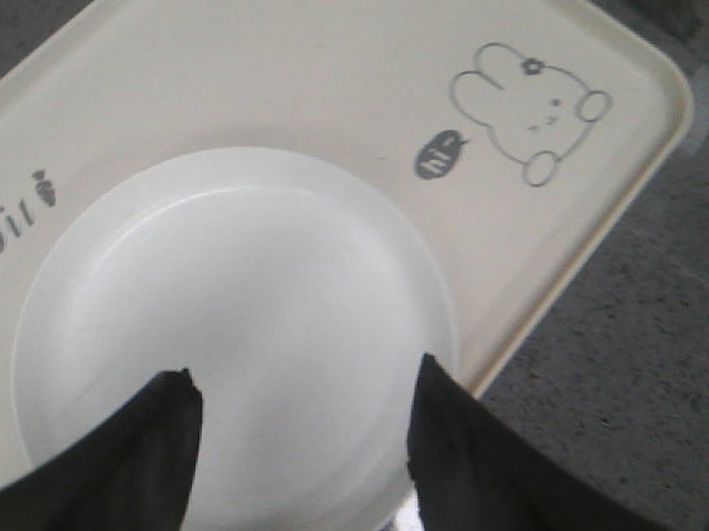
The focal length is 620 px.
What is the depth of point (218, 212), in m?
0.288
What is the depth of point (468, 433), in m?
0.095
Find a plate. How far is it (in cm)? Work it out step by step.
Position in the image: (252, 268)
Endpoints: (79, 217), (402, 498)
Apparent size = √((402 − 79)² + (498 − 217)²) = 428 px
True size ≈ 17.9 cm
Distance from the camera = focal length × true size ÷ apparent size = 620 × 17.9 ÷ 428 = 25.9 cm
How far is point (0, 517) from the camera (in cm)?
6.9
